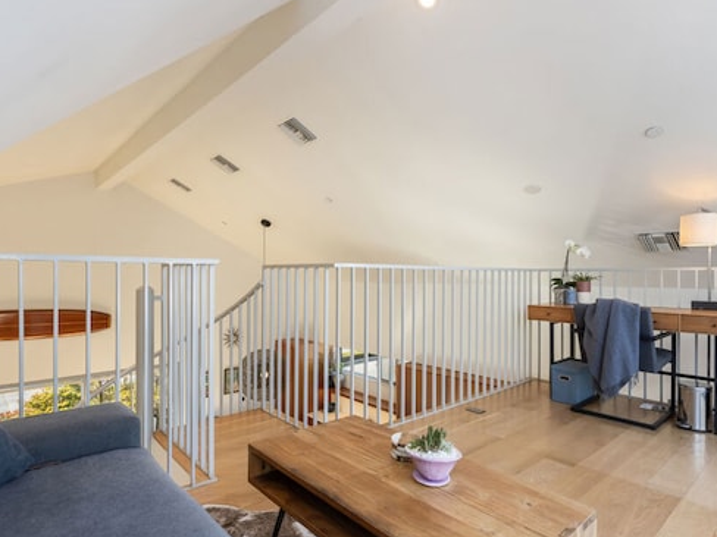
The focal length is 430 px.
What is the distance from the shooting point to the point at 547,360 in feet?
15.9

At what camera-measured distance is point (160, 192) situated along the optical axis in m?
7.17

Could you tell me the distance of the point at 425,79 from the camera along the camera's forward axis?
3.10m

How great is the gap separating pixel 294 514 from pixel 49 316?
6.72m

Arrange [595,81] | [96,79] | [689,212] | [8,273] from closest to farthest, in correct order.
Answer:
[96,79], [595,81], [689,212], [8,273]

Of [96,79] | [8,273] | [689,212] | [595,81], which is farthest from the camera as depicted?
[8,273]

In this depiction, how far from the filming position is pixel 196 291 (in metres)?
2.23

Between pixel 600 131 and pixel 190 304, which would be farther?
pixel 600 131

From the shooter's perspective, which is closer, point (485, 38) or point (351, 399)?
point (485, 38)

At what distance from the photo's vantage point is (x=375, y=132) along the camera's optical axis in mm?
3877

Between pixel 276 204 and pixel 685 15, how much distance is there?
4922 mm

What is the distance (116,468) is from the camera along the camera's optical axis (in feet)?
4.51

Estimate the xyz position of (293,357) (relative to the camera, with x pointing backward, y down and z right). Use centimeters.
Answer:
(-347, 71, -52)

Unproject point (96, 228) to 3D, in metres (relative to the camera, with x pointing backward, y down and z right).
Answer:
(-6.80, -0.62, -4.02)

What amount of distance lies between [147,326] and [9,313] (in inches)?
213

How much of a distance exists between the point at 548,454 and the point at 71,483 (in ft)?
7.54

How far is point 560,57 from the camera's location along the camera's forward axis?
2.57 metres

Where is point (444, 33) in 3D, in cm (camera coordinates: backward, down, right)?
(-270, -149, 55)

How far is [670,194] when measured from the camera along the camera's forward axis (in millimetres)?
3252

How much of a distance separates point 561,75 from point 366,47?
4.36 feet

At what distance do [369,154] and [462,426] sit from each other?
2613 millimetres

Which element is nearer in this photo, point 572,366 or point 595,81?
point 595,81

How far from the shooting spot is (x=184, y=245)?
7705mm
